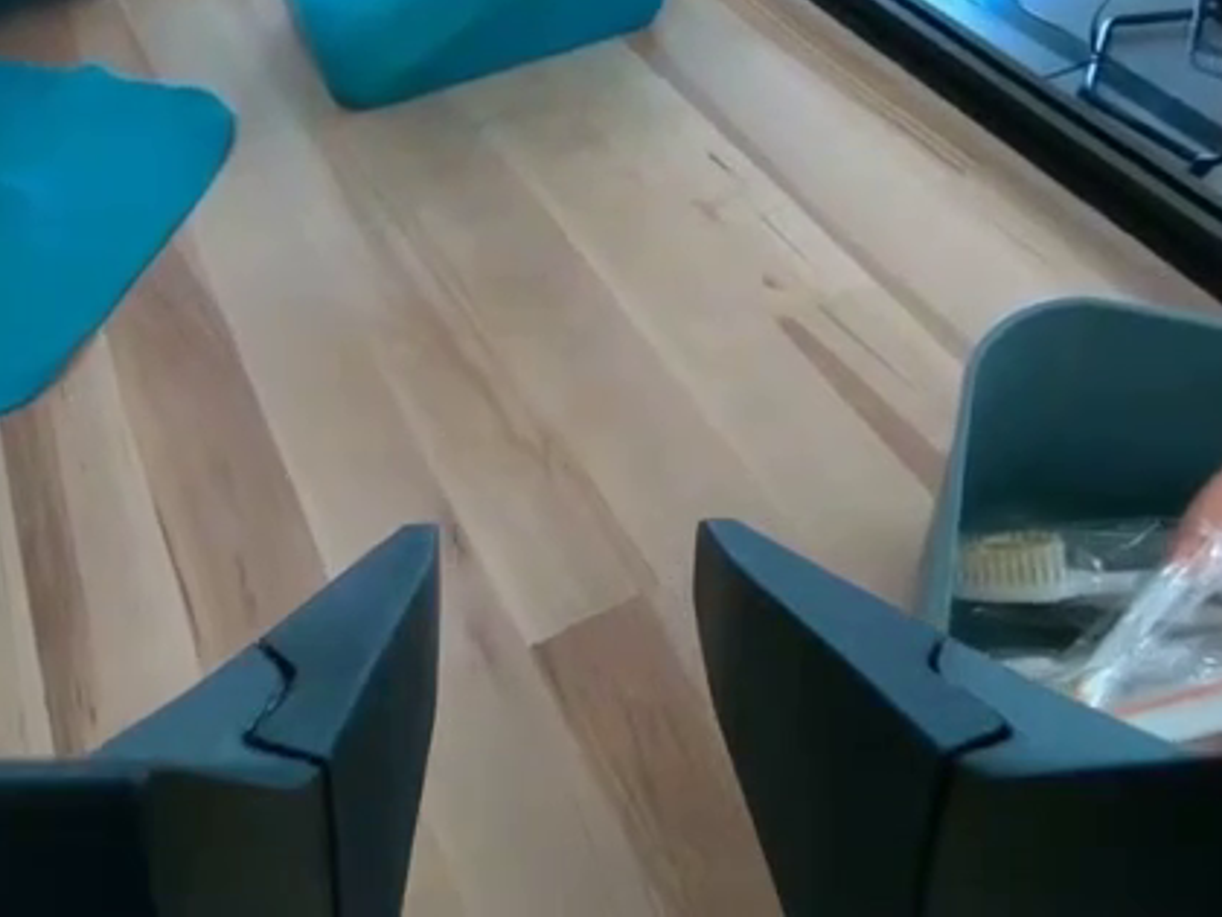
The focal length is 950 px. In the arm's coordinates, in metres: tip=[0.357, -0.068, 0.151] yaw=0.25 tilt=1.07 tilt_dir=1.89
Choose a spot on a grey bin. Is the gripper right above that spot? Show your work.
Grey bin: at (1133, 464)
Going straight down, the gripper lands at: (618, 892)
Gap right in the picture ≈ 0.146 m
Gap up in the picture ≈ 0.093 m
Picture right, in the arm's axes = (cos(yaw), sin(yaw)) = (cos(0.25), sin(0.25)) = (0.969, 0.247)
Picture up, in the arm's axes = (-sin(yaw), cos(yaw)) = (-0.247, 0.969)
Move = gap right × picture right + gap up × picture up = 0.146 × (0.969, 0.247) + 0.093 × (-0.247, 0.969) = (0.119, 0.126) m
Target = tip + move = (0.357, -0.068) + (0.119, 0.126) = (0.476, 0.058) m
Distance to move = √(0.119² + 0.126²) = 0.173 m
Lined up (within 0.02 m)? 0.173 ≥ 0.02, so no
